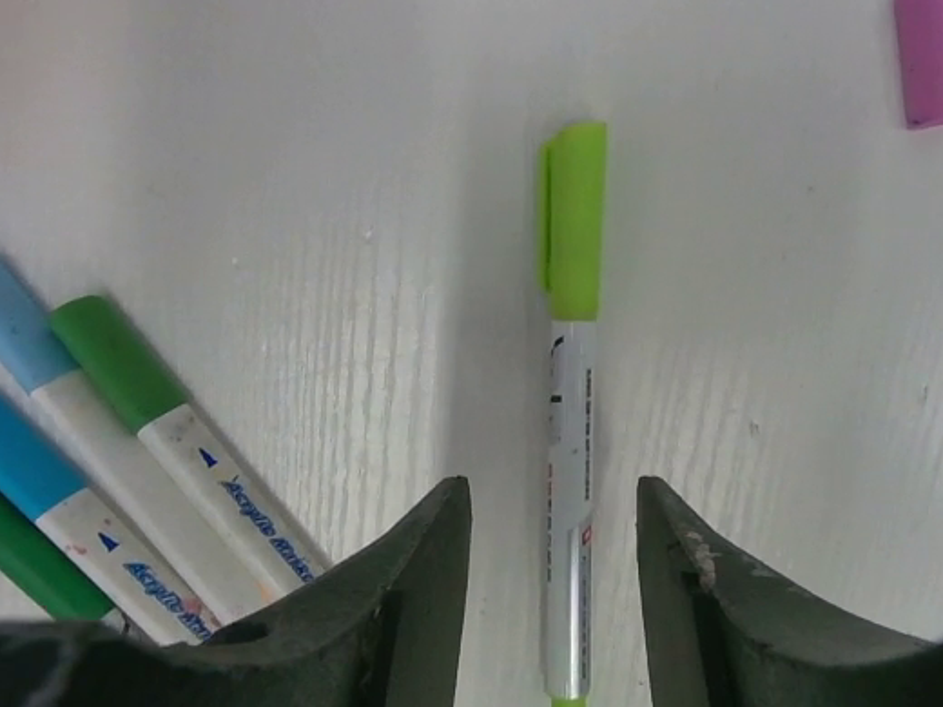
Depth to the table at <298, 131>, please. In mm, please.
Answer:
Depth: 152 mm.
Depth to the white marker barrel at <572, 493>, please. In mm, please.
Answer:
Depth: 165 mm.
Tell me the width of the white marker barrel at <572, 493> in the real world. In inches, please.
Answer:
Best guess: 0.4 in.
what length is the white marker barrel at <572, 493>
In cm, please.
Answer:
9.2 cm.
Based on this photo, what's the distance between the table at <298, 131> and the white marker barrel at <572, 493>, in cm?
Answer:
I get 10.0 cm.
